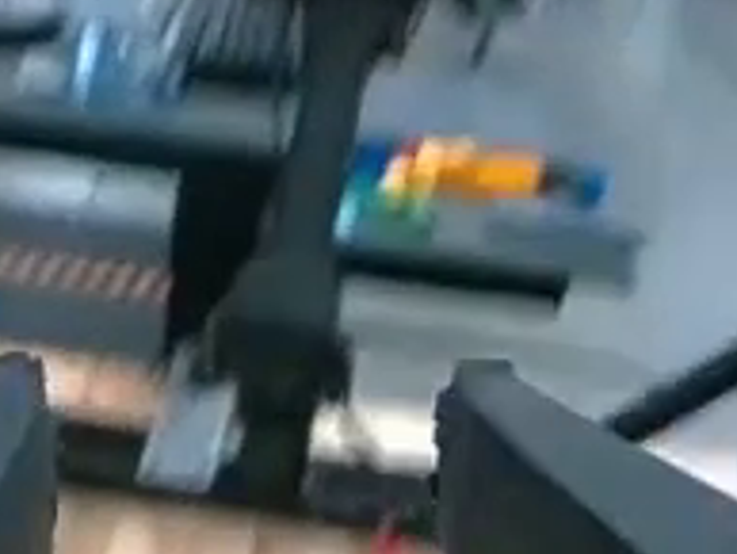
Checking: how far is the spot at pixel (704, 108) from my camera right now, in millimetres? Approx. 5406 mm.
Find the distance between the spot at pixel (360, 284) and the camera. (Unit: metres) Approx. 1.22 m.
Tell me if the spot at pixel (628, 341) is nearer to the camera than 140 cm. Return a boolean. False
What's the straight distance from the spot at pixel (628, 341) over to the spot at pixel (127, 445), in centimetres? Approx. 262 cm.
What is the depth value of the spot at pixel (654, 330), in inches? Approx. 135 in.
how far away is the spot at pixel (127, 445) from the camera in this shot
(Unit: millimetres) Approx. 860 mm.
